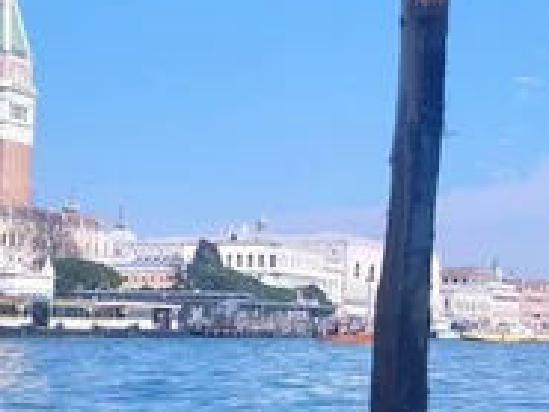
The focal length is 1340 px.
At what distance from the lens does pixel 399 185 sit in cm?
506

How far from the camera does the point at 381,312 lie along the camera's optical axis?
500 cm

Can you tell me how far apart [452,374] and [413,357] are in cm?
4266

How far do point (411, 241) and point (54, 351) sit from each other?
6497 centimetres

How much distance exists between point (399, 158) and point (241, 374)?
3844cm

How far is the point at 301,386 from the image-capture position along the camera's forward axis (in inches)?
1387

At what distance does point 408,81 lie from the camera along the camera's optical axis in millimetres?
5097

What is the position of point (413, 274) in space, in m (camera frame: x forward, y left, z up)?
(4.99, -0.52, -0.25)

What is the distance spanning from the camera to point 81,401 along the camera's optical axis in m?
26.8

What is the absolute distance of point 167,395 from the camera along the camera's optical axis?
29.9 m

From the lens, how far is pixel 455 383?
3841 centimetres

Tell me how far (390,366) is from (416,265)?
390 mm

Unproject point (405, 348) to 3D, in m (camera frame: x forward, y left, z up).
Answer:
(4.97, -0.48, -0.53)

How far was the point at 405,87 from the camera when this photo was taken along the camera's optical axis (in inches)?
201

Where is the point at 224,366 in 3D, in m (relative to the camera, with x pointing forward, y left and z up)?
(51.77, 1.84, -6.07)

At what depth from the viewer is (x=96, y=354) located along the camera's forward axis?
2624 inches
